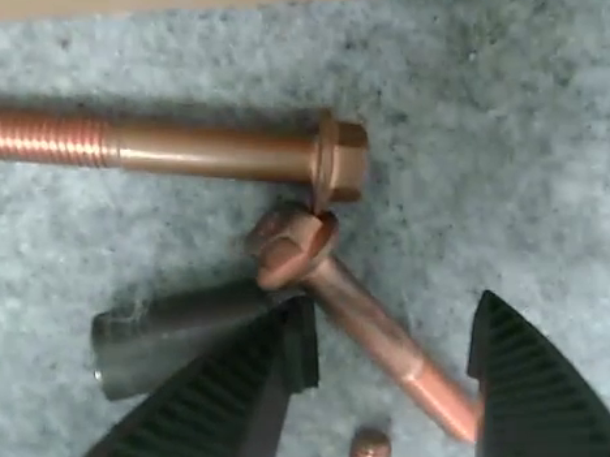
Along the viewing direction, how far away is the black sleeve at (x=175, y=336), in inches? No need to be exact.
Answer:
Around 5 inches.
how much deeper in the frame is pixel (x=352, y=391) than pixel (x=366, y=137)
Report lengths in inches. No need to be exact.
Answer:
I'd say 1 inch.
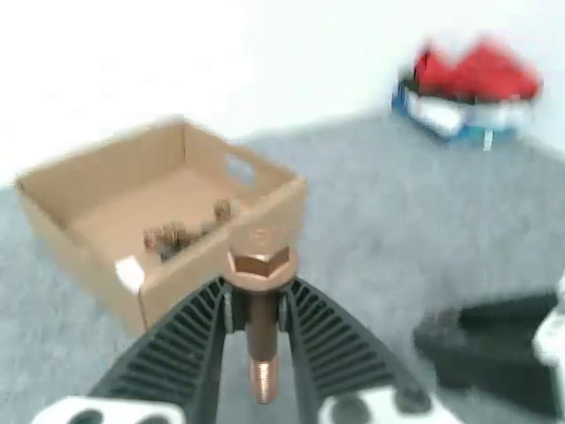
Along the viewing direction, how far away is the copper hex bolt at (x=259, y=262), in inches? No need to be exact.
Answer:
Around 4 inches.
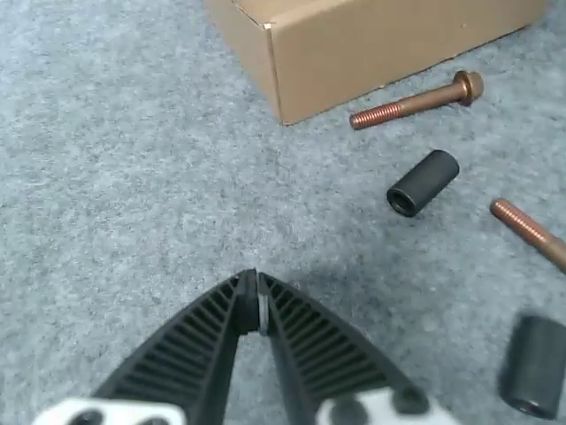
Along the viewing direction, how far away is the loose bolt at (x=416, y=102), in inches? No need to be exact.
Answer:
Around 9 inches.
